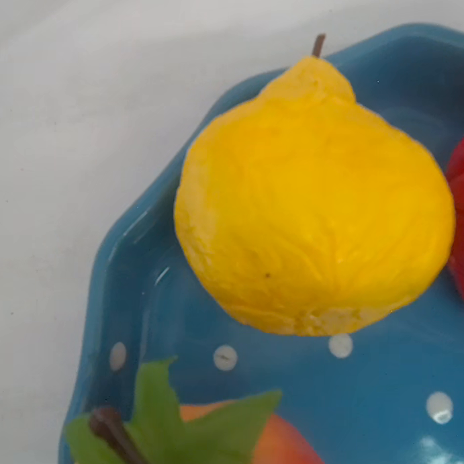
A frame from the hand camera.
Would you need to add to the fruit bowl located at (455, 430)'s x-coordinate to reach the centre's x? no
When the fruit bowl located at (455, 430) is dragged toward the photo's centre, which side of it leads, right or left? left
